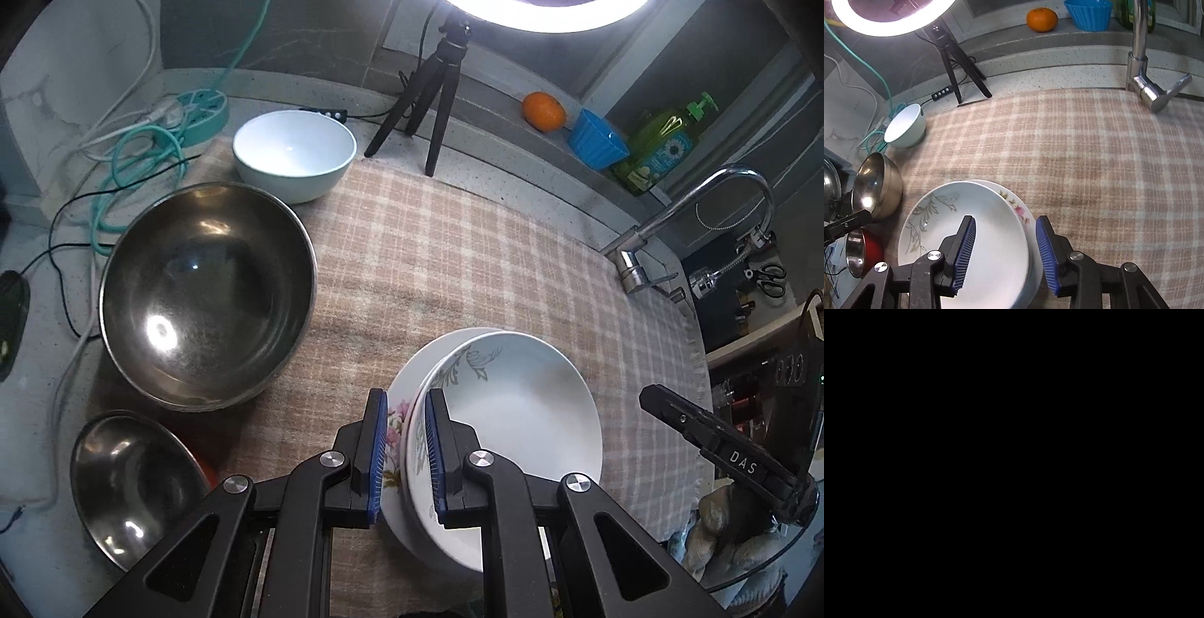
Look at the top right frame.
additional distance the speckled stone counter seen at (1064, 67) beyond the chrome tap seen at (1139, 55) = 19.8 centimetres.
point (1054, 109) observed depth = 30.4 centimetres.
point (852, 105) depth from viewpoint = 45.5 centimetres.
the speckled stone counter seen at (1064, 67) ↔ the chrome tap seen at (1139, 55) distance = 21.8 centimetres.
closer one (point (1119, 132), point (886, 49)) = Point (1119, 132).
